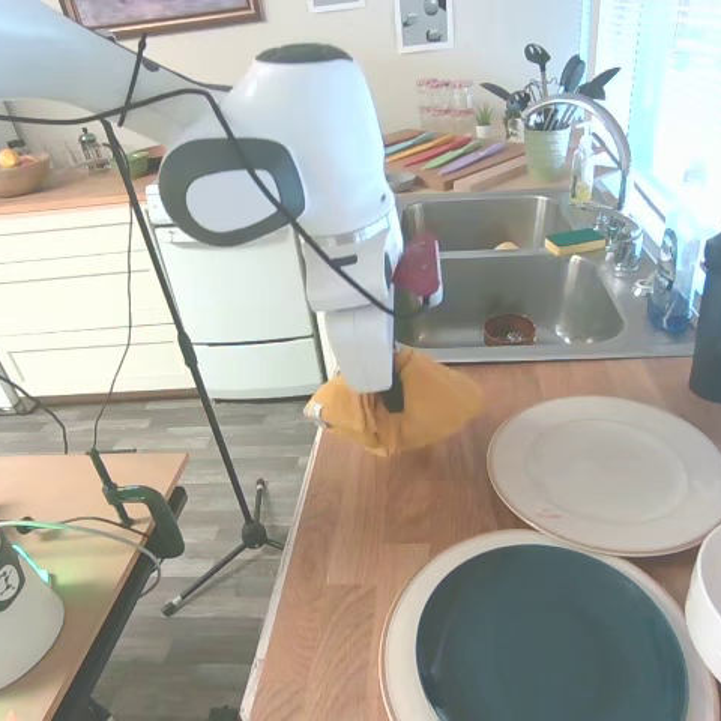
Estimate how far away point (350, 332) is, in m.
0.47
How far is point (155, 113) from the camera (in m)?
0.51
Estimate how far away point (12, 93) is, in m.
0.45
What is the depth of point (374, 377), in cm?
48.8
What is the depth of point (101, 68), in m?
0.48
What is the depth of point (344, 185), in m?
0.45
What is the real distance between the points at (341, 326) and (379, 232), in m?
0.08
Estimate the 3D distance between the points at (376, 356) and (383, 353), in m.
0.007
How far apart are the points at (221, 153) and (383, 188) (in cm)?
13.0
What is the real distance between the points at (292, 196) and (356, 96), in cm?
8.5
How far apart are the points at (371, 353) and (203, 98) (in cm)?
27.0
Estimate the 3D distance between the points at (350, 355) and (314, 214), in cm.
11.6
